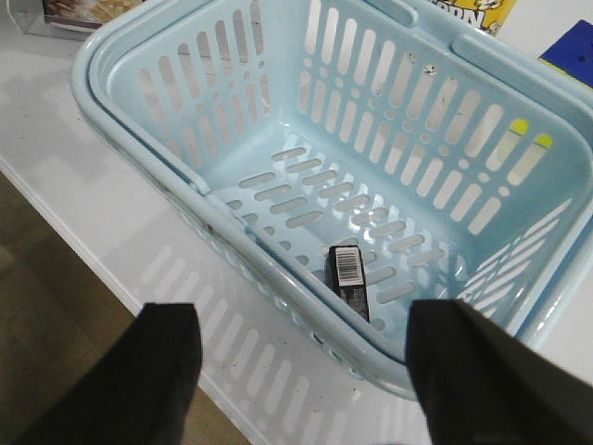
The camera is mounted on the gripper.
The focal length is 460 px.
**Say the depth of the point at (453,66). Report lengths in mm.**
328 mm

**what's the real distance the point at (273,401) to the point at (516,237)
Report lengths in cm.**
22.8 cm

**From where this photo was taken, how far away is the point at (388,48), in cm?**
36.2 cm

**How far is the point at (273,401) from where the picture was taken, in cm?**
36.7 cm

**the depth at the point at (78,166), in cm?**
47.1 cm

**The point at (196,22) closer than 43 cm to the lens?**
yes

